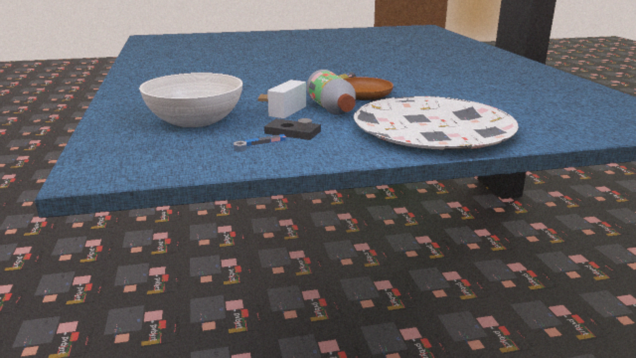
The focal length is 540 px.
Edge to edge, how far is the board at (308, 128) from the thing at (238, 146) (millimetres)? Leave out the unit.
70
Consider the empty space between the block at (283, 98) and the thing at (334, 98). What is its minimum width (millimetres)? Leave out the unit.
9
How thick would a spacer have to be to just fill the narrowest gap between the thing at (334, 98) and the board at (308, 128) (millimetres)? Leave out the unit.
66
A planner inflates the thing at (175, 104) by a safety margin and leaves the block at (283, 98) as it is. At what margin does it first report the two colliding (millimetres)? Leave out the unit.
48
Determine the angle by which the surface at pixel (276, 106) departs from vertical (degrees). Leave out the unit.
0
